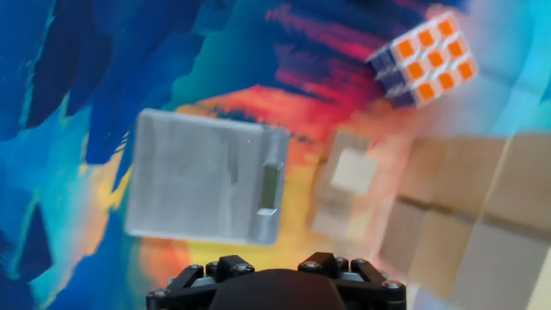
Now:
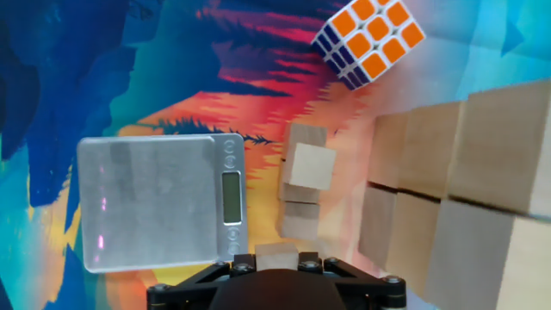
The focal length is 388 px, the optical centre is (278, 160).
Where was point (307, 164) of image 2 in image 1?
[349, 170]
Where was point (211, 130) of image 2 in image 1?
[260, 122]
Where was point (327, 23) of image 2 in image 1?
[388, 46]
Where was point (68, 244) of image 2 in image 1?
[113, 204]
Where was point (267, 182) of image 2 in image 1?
[303, 178]
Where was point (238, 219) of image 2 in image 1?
[272, 209]
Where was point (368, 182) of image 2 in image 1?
[398, 195]
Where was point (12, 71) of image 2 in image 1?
[90, 36]
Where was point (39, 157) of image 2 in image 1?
[100, 119]
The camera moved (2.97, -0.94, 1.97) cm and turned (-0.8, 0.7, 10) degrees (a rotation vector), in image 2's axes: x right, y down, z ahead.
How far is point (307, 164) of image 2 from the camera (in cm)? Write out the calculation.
Match in image 1: (349, 170)
Lens distortion: small
Corrected for the turn = (349, 170) rotated by (0.8, -0.7, -10) degrees = (344, 153)
Disparity in x = 344 - 307 = 37 px
Pixels from centre = 344 - 278 = 66 px
Depth = (focal length * move right - pixels from centre * move ahead) / disparity = (388 * 2.97 - 66 * 1.97) / 37 = (1152.36 - 130.02) / 37 = 1022.34 / 37 = 27.6 cm
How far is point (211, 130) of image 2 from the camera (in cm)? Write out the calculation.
Match in image 1: (260, 122)
Lens distortion: small
Corrected for the turn = (260, 122) rotated by (0.8, -0.7, -10) degrees = (248, 121)
Disparity in x = 248 - 211 = 37 px
Pixels from centre = 248 - 278 = -30 px
Depth = (focal length * move right - pixels from centre * move ahead) / disparity = (388 * 2.97 - (-30) * 1.97) / 37 = (1152.36 - (-59.1)) / 37 = 1211.46 / 37 = 32.7 cm
